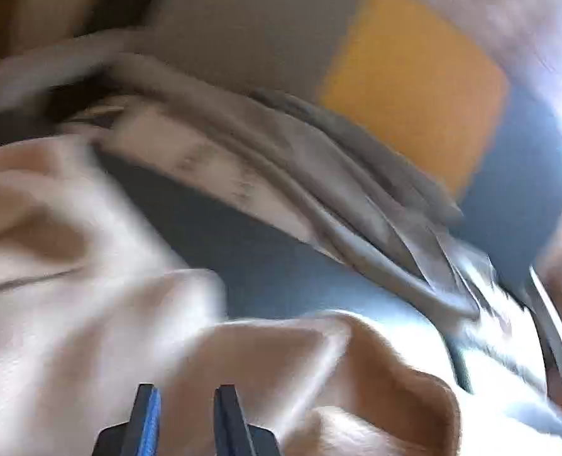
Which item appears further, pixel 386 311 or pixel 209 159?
pixel 209 159

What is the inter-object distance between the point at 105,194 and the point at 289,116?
0.471 m

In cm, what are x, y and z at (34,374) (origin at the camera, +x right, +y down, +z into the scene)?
(-9.4, 5.6, 11.9)

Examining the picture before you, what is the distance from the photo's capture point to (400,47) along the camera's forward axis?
71.1 centimetres

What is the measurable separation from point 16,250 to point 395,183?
0.637 m

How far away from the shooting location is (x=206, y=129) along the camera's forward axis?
56.2 cm

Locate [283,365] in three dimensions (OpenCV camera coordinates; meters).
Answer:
(0.002, 0.056, 0.153)

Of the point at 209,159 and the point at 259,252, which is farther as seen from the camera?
the point at 209,159

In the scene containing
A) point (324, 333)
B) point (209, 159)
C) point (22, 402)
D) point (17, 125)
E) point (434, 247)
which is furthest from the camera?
point (434, 247)

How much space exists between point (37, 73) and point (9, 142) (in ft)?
0.919

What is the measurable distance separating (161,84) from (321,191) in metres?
0.305

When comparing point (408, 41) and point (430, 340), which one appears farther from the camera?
point (408, 41)

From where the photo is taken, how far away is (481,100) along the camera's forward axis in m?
0.750

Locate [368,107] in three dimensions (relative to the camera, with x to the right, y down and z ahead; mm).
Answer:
(185, -245, 745)

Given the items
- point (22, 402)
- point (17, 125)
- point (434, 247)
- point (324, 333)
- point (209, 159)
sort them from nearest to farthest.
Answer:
point (22, 402) < point (324, 333) < point (17, 125) < point (209, 159) < point (434, 247)

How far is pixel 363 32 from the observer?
0.699 metres

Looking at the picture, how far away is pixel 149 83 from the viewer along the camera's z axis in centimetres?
57.6

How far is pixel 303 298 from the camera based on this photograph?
25.3 cm

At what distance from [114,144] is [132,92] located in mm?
151

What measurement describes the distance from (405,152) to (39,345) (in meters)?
0.769

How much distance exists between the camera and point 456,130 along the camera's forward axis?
0.766 meters

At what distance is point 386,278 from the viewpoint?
1.856ft

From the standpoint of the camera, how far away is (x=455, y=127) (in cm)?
76.5
